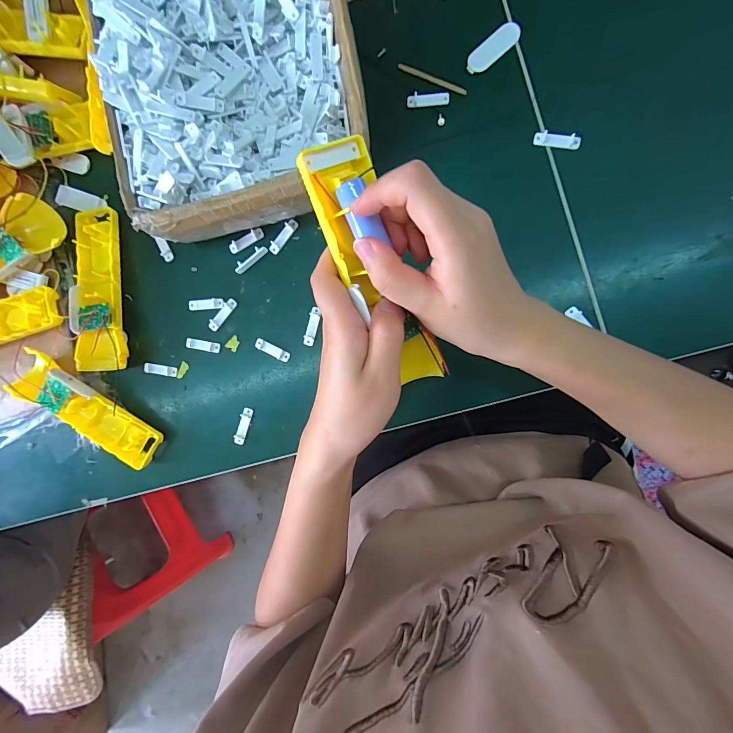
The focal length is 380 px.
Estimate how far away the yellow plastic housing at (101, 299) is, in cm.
38.3
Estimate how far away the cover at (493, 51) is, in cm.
32.7
